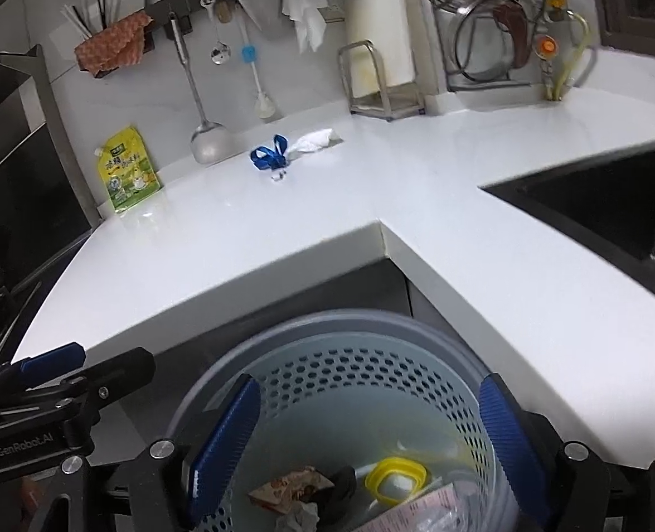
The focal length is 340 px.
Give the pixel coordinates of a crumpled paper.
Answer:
(300, 528)

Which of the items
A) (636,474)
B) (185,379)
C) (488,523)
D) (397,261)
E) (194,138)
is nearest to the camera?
(636,474)

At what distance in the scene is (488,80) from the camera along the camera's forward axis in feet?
1.75

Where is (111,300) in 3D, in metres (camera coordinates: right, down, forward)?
(-0.230, 0.030, 0.311)

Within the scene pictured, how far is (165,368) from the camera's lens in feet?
0.95

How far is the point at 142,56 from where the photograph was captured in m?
0.59

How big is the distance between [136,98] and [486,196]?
764 millimetres

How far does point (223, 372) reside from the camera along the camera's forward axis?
0.28 m

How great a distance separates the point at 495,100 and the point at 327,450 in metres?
0.67

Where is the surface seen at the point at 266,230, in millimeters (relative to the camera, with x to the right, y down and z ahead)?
(-58, -34, 319)

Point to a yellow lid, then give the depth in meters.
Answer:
(396, 479), 0.376 meters

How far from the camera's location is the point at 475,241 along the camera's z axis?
8.45 inches

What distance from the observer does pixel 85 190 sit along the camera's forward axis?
667 mm

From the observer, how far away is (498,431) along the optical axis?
0.285 ft

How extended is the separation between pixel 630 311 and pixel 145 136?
2.871 ft

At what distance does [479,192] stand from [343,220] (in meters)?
0.12

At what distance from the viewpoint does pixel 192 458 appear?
0.233 ft

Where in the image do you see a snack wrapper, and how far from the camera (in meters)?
(290, 487), 0.289 meters

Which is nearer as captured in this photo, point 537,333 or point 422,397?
point 537,333
